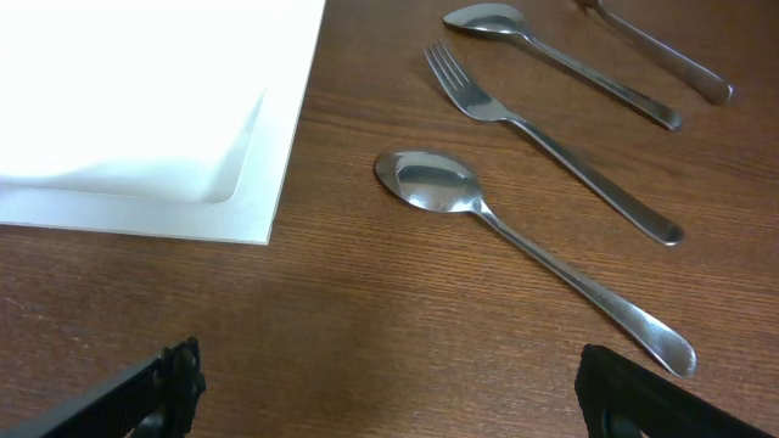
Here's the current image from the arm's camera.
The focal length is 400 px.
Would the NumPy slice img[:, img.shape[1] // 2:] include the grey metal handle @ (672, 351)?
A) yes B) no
A
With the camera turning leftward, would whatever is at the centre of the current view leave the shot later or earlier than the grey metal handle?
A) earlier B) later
B
